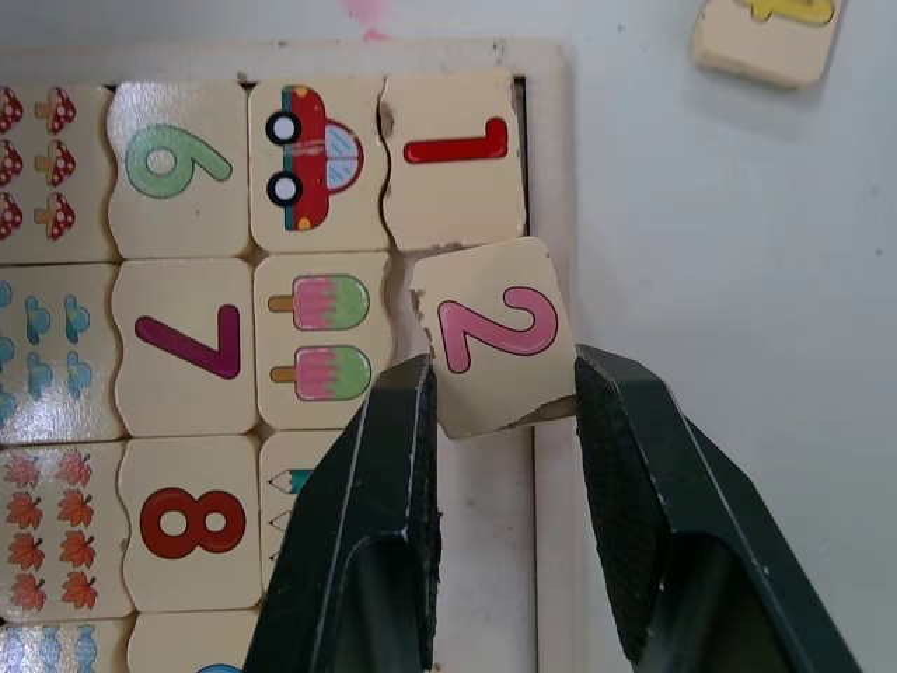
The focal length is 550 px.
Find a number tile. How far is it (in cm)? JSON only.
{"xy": [491, 307], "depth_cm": 9.9}
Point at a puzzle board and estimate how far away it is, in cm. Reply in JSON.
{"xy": [487, 480], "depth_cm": 11.1}
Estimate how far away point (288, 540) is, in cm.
6.1
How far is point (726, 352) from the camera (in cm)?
11.2
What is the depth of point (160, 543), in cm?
11.0
